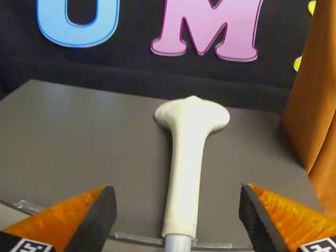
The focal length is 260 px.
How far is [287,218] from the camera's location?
104 mm

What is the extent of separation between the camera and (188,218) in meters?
0.24

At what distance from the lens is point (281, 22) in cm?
74.4

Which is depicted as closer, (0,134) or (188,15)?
(0,134)

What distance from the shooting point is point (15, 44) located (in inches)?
29.01

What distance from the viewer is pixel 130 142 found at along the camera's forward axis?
379 mm

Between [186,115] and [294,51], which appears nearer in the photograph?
[186,115]

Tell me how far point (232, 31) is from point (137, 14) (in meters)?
0.32

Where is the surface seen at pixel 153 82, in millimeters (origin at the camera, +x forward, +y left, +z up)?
(867, 49, 168)

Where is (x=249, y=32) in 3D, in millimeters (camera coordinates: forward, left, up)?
(765, -274, 351)

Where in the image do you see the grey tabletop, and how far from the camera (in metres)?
[67,145], 0.354 metres

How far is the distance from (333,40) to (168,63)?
62.3 cm

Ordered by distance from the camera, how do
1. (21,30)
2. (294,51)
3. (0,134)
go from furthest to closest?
(294,51) → (21,30) → (0,134)

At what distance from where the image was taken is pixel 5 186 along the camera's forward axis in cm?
26.5

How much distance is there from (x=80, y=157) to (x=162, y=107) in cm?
17.4

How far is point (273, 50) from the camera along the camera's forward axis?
0.81 metres

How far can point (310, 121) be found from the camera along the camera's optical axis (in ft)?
1.06

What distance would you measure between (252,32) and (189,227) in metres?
0.76
